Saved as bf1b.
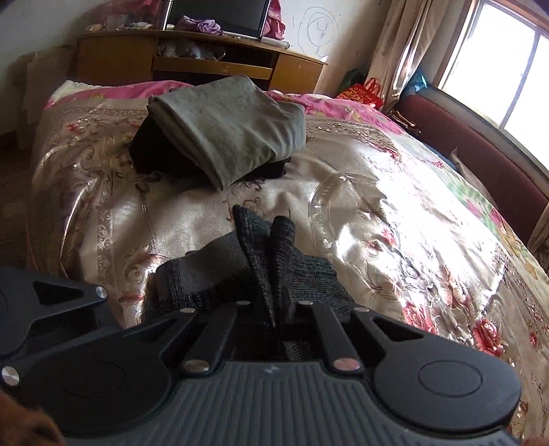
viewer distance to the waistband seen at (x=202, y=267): 8 in.
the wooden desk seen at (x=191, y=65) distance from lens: 37 in.
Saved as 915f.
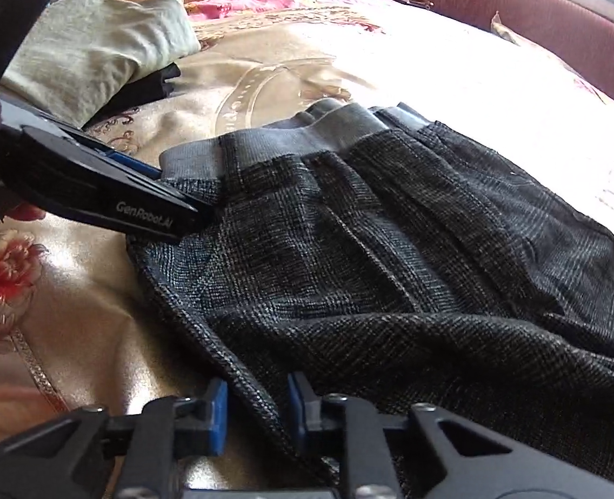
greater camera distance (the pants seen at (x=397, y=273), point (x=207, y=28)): Point (x=207, y=28).
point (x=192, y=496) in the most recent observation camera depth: 2 in.
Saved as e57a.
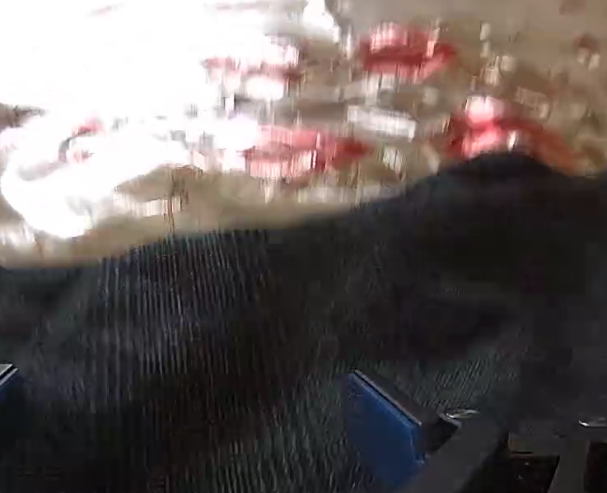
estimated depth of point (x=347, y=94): 16 in.
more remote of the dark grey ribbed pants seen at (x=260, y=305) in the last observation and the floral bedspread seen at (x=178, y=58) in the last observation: The floral bedspread.
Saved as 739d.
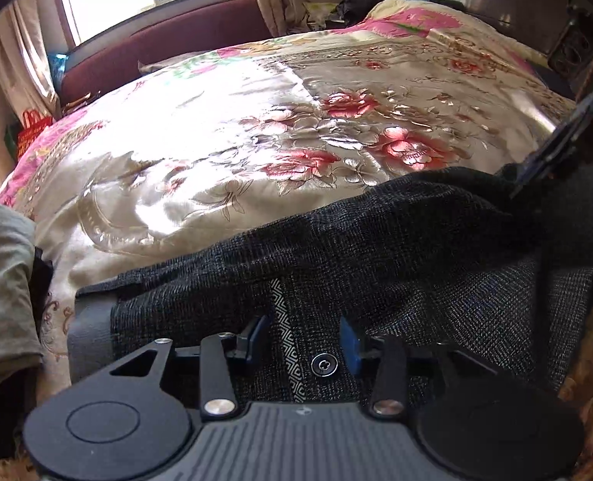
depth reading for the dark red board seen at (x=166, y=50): 60 in.
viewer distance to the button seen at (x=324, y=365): 5 in.
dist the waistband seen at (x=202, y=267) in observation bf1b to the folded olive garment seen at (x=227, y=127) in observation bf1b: 8 in.
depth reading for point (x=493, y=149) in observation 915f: 14 in.
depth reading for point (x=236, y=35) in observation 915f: 20 in.
